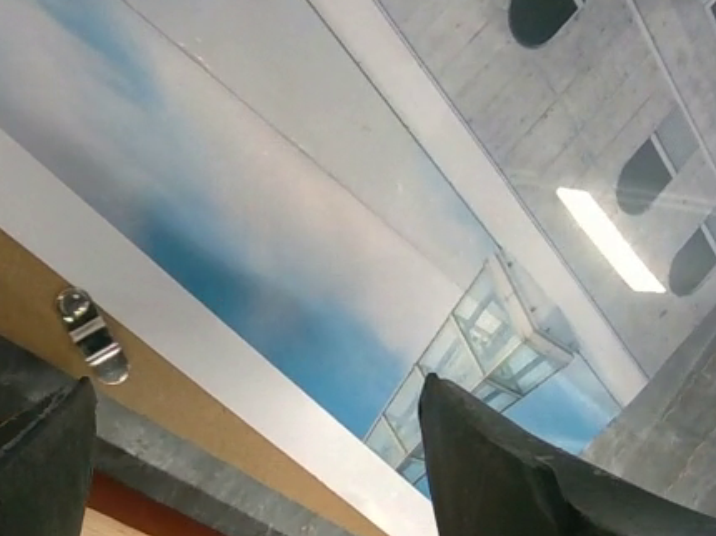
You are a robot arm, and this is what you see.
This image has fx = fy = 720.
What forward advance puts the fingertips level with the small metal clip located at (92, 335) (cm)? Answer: roughly 1.1 cm
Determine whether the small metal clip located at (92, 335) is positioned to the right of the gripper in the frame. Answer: no
